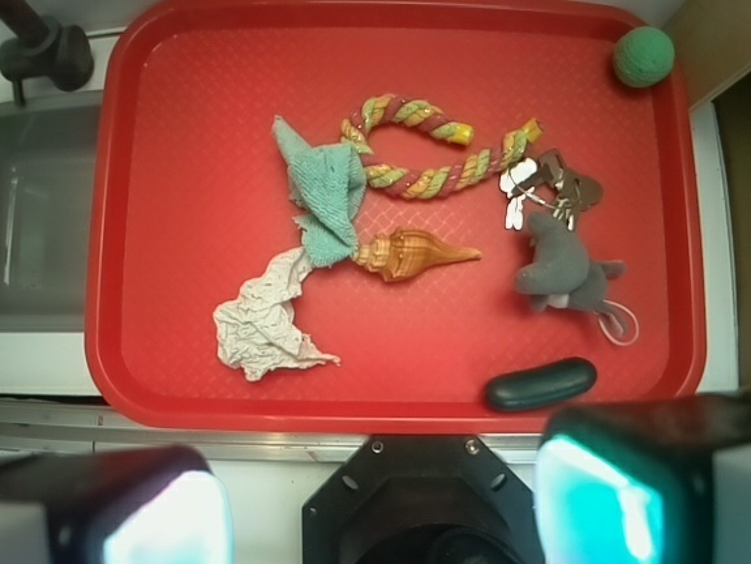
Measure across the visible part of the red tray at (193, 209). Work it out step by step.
True size ≈ 41.3 cm
Edges: (93, 216), (696, 216)
Size in pixels = 696 - 93 = 603 px
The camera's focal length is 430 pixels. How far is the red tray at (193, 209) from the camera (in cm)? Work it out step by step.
Distance = focal length * true size / size in pixels = 430 * 41.3 / 603 = 29.5 cm
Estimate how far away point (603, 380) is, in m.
0.288
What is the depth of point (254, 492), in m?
0.287
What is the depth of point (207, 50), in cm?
29.9
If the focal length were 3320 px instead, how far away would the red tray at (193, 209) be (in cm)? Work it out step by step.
Distance = focal length * true size / size in pixels = 3320 * 41.3 / 603 = 227.4 cm
